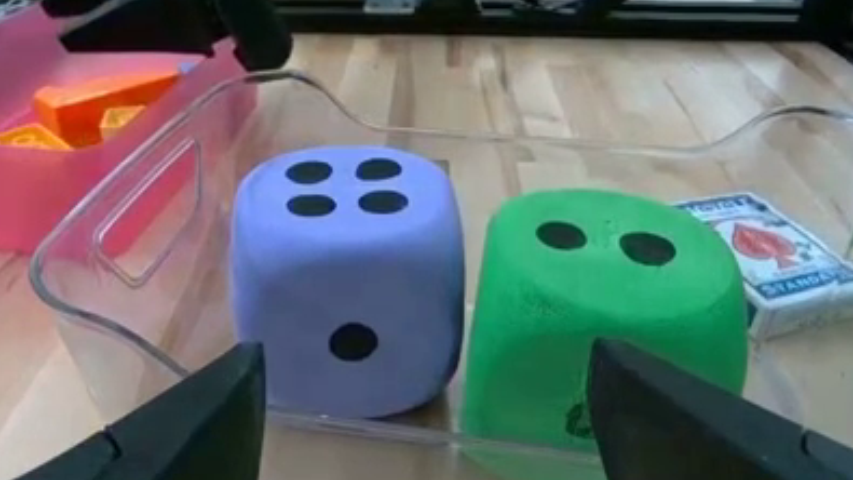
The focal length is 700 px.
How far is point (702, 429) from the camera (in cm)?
7.5
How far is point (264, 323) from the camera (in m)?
0.245
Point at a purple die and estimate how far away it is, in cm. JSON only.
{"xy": [346, 254], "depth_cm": 23.1}
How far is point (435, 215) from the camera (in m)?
0.240
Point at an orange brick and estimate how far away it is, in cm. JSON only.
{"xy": [72, 107], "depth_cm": 46.5}
